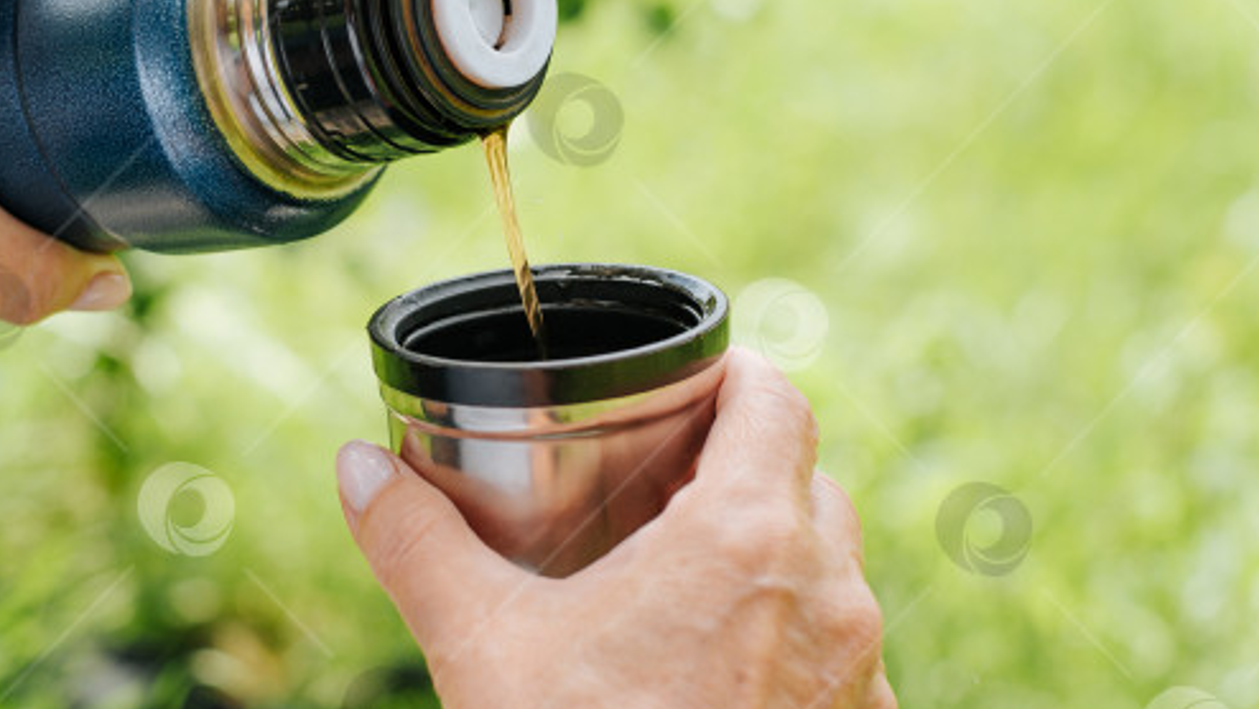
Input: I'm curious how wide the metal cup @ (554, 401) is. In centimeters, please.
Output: 6.6 cm
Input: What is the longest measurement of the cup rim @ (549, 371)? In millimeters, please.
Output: 70 mm
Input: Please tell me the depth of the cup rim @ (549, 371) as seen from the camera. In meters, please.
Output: 0.486 m
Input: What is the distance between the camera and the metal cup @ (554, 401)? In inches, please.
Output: 19.3 in
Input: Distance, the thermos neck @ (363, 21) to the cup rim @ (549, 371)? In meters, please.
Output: 0.078 m
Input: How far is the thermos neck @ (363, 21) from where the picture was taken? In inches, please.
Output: 19.6 in
